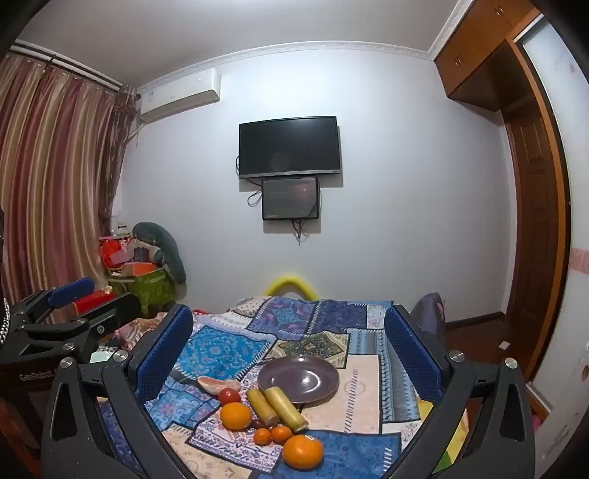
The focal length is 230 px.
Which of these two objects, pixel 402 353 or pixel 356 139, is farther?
pixel 356 139

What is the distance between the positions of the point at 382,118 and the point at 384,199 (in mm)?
649

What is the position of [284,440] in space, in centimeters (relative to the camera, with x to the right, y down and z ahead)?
(-0.6, 34.4, 29.1)

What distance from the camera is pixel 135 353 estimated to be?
72mm

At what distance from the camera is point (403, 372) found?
0.457 meters

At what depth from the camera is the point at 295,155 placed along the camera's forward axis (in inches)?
59.29

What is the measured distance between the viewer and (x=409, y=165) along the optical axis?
145.4 centimetres

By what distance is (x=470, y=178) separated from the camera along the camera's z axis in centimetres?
137.4

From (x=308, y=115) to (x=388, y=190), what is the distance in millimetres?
815

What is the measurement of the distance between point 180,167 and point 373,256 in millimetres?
1703

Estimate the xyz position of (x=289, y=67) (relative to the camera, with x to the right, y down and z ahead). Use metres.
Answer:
(0.019, -1.482, 1.487)

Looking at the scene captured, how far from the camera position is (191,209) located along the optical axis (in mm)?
1735

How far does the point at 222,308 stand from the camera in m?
1.785

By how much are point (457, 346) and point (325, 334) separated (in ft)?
4.658

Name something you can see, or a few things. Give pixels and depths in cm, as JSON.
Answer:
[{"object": "red tomato", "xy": [230, 396], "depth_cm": 39.1}, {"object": "grey-purple plate", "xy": [316, 372], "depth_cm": 51.0}, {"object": "peeled pomelo wedge", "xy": [217, 384], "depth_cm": 44.2}]

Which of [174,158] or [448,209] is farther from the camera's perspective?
[174,158]

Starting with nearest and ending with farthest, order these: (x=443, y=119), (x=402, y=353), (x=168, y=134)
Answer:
(x=402, y=353)
(x=443, y=119)
(x=168, y=134)

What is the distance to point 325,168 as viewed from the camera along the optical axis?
4.889 ft
